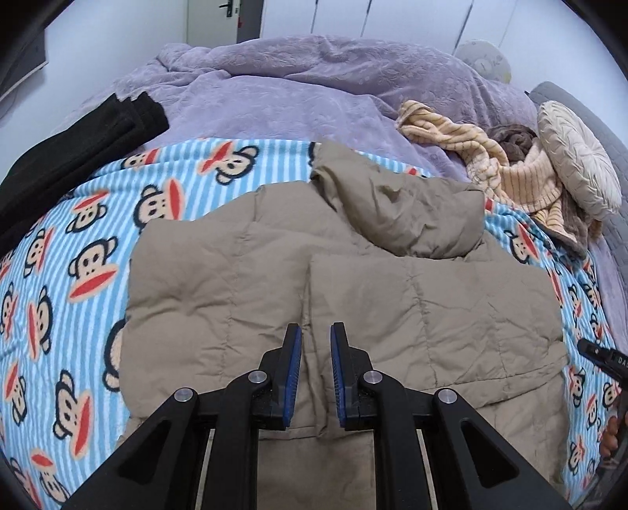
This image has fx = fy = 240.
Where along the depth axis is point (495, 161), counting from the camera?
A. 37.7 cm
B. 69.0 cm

A

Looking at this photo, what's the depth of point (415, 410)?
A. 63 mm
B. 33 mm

A

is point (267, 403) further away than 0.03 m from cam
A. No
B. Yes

B

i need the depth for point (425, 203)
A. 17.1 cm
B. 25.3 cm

B

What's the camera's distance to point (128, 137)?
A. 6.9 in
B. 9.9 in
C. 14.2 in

B

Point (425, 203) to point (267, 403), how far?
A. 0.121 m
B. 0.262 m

B

